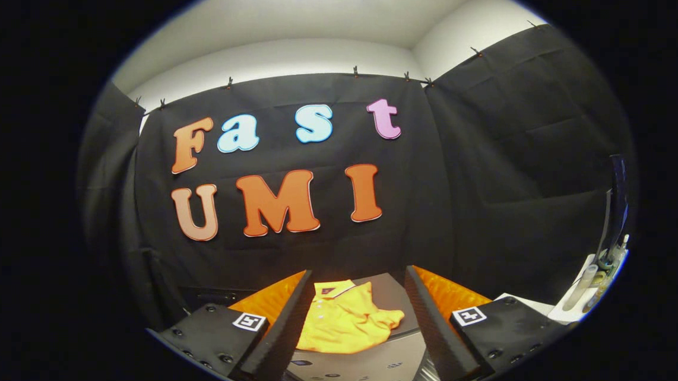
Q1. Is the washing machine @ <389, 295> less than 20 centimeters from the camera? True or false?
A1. False

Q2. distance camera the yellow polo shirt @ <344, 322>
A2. Estimated at 36.6 centimeters.

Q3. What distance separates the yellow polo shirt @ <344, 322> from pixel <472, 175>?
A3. Close to 101.7 centimeters.

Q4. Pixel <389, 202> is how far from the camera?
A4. Maybe 98.0 centimeters.

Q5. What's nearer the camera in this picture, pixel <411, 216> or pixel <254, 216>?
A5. Going with pixel <254, 216>.

